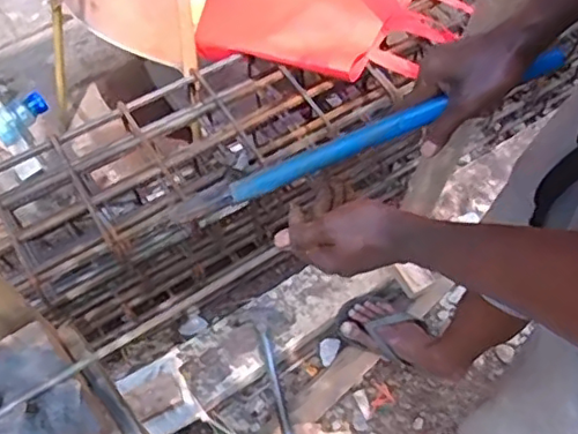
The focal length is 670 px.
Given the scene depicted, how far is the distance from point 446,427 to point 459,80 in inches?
33.53

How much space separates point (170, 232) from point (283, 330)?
364mm

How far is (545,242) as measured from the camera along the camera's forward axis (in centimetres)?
47.5

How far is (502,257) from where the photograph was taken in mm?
487

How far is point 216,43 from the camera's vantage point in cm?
114.1

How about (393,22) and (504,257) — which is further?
(393,22)

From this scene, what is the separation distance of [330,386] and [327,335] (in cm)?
10.9

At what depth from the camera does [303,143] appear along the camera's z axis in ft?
3.484

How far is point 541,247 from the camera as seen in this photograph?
1.551 ft

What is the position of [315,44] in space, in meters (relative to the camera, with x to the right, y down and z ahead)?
(0.043, -0.282, 1.091)

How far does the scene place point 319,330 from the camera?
1324mm

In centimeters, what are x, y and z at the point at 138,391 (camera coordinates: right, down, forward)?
(-26.9, 31.4, 120.1)

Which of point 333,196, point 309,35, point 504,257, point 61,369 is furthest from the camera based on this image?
point 309,35

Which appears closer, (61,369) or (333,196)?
(61,369)

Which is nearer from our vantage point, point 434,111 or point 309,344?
point 434,111

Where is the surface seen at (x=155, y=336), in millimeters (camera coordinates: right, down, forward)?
(-260, 234, 1311)

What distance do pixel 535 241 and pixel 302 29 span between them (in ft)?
2.410

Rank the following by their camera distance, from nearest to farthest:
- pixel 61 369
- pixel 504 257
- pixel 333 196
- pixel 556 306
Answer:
pixel 556 306 → pixel 504 257 → pixel 61 369 → pixel 333 196

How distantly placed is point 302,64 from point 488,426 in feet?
2.031

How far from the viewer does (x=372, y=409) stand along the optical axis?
4.211 ft

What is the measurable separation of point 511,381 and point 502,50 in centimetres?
37.7

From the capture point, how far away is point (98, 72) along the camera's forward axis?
169.0 cm

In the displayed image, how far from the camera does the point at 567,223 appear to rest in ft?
2.123
